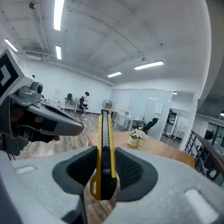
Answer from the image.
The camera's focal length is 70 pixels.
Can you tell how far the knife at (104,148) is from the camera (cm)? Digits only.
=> 11.1
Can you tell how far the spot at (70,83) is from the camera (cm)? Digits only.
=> 434.5
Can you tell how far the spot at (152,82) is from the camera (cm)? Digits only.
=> 351.7
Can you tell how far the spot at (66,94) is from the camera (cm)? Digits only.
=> 431.3
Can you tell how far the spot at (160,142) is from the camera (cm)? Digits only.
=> 98.2
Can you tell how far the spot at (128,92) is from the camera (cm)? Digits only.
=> 473.6
